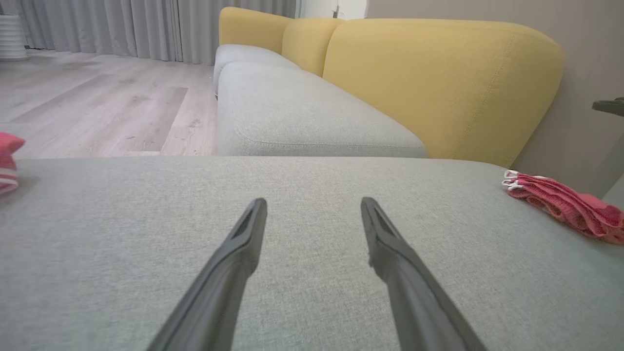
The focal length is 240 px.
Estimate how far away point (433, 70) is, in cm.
73.0
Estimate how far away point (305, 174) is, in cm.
32.1
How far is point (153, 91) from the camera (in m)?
1.779
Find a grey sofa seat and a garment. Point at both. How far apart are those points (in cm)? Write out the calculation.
Grey sofa seat: at (293, 111), depth ≈ 63.0 cm
Garment: at (566, 205), depth ≈ 31.8 cm
Gap across the image ≈ 46.4 cm
Depth gap = 63.0 - 31.8 = 31.2 cm
Straight-line distance = sqrt(gap across the image^2 + depth gap^2) = sqrt(46.4^2 + 31.2^2) = 55.9 cm
